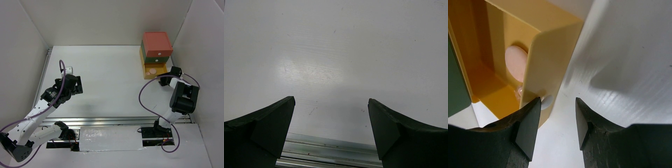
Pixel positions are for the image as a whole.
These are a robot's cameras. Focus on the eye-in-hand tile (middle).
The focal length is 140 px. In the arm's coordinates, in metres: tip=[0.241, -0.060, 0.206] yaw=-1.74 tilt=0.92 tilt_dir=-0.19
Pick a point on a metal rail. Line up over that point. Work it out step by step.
Metal rail: at (329, 148)
Where the gripper would land: (332, 94)
Offset right in the image ≈ -0.006 m
Offset up in the image ≈ -0.141 m
Image right, in the arm's axes = (cos(yaw), sin(yaw)) = (cos(-1.74), sin(-1.74)) = (-0.168, -0.986)
Image up, in the arm's axes = (-sin(yaw), cos(yaw)) = (0.986, -0.168)
Move = offset right × image right + offset up × image up = -0.006 × (-0.168, -0.986) + (-0.141) × (0.986, -0.168) = (-0.138, 0.030) m
Goal = tip + move = (0.241, -0.060) + (-0.138, 0.030) = (0.103, -0.030) m
Length of the move = √((-0.138)² + 0.030²) = 0.141 m
Lined up before the move (within 0.02 m)? 0.141 ≥ 0.02, so no
